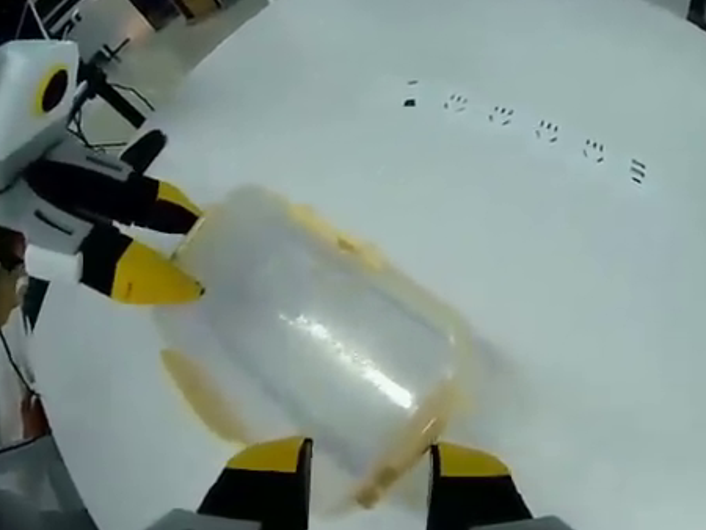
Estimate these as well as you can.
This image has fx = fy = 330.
- How far back from the lens is the surface at (430, 141) (cm)? A rough figure will do.
- 25 cm
- Range to the surface at (121, 283) (cm)? A rough figure will do.
- 13 cm
- is the surface at (637, 319) further away than 28 cm from cam
- no
